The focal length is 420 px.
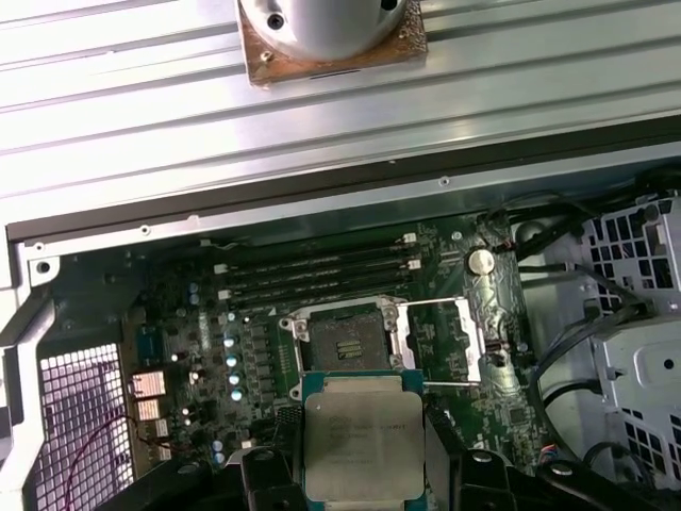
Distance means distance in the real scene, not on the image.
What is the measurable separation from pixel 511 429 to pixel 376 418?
0.225 m

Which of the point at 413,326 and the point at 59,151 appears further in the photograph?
the point at 59,151

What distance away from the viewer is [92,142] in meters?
0.365

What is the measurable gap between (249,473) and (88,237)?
0.144m

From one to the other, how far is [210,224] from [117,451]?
0.194 m

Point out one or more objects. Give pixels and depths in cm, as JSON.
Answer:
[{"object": "cpu", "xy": [364, 448], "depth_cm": 15.1}]

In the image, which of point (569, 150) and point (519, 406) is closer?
point (569, 150)

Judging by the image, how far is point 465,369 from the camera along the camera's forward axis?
12.97 inches

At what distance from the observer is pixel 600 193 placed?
331mm

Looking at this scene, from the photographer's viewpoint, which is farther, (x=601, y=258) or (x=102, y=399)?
(x=601, y=258)

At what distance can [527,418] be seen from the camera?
12.85 inches

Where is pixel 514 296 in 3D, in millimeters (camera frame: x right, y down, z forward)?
(139, 29, 333)

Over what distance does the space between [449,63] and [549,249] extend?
0.182 meters

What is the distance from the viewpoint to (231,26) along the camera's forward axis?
0.371m

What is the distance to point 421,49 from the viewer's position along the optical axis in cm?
35.9

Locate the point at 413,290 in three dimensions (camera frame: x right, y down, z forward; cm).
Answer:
(5.9, 2.4, 33.4)

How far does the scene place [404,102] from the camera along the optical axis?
0.365 meters

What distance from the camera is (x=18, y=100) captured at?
36.8 centimetres
